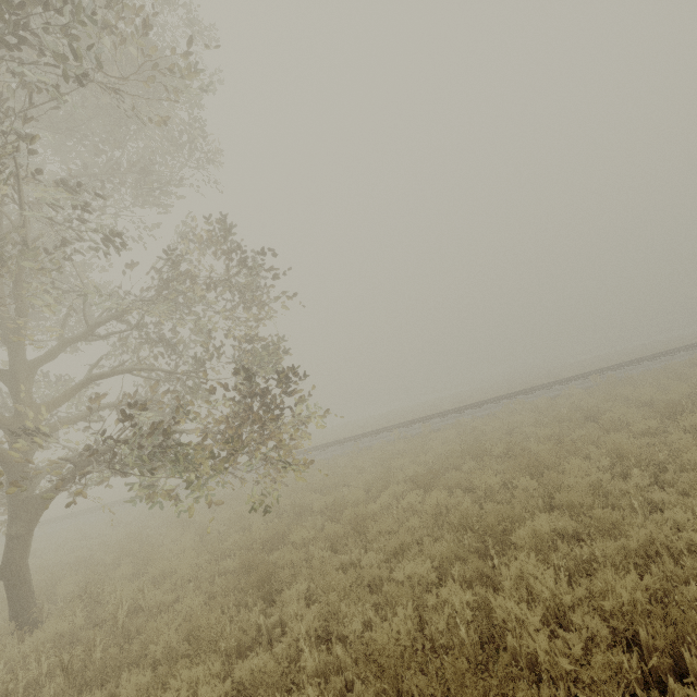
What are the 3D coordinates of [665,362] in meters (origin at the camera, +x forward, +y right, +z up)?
(19.81, 18.05, -0.77)

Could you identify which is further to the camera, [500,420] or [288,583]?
[500,420]

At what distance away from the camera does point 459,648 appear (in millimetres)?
3895

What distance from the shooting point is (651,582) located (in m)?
3.53

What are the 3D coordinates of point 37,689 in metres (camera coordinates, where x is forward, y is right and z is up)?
(5.31, -4.74, -5.20)

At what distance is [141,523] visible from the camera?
16.5 meters

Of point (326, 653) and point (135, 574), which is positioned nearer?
point (326, 653)

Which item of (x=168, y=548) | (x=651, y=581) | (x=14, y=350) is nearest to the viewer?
(x=651, y=581)

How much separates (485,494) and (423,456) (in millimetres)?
4561

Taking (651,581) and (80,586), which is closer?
(651,581)

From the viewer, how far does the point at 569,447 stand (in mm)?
8914

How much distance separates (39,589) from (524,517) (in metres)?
11.7

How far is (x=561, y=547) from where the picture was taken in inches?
197

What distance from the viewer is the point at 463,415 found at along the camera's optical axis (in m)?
20.5

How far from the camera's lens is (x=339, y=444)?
70.5ft

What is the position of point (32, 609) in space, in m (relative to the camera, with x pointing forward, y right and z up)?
(7.26, -6.59, -5.43)

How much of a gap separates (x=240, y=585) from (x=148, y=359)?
781 cm

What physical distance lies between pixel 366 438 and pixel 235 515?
11346mm

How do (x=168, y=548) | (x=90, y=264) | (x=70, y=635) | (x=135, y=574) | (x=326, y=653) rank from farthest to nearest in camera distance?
(x=90, y=264) > (x=168, y=548) > (x=135, y=574) > (x=70, y=635) > (x=326, y=653)

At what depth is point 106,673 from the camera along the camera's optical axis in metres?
5.56

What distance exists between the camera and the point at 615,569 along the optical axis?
4430mm

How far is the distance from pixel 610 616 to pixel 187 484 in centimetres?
688

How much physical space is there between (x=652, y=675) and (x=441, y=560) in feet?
9.31
